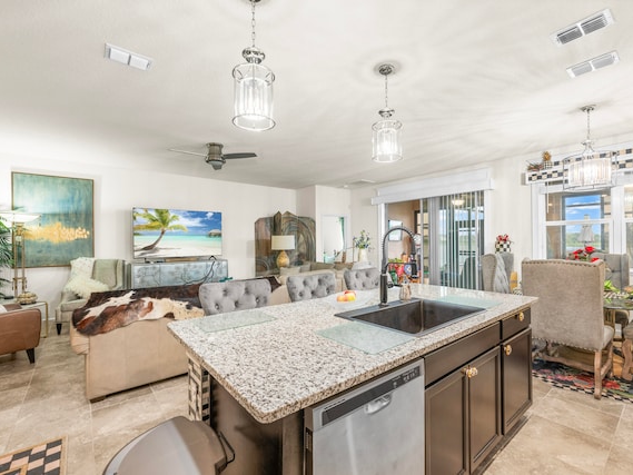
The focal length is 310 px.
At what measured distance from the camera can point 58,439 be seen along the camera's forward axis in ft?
6.59

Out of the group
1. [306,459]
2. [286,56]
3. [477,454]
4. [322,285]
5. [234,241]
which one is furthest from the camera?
[234,241]

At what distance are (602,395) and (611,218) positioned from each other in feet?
8.90

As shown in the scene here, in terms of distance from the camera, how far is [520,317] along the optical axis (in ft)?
6.14

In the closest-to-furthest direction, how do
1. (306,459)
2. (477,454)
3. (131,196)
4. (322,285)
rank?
(306,459) → (477,454) → (322,285) → (131,196)

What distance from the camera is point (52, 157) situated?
4706mm

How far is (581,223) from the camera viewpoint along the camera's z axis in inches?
171

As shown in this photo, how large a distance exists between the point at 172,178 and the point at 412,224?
19.7ft

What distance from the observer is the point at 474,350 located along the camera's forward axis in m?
1.49

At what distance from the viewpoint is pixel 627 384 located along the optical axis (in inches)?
103

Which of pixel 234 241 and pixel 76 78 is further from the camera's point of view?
pixel 234 241

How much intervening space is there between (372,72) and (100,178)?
500cm

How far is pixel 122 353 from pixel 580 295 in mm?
3660

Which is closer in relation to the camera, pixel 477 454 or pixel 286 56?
pixel 477 454

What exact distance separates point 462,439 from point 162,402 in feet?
7.22

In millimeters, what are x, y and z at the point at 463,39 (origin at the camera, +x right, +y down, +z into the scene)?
(963, -1300, 2013)

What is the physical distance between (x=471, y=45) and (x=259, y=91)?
149cm

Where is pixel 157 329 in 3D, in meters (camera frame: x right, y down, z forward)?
(-1.38, 0.80, 2.66)

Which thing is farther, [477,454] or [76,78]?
[76,78]

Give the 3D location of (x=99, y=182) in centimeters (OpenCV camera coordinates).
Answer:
(-368, -93, 522)

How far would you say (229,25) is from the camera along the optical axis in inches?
73.6

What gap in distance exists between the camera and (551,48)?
83.2 inches

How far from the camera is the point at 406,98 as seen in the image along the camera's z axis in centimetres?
284
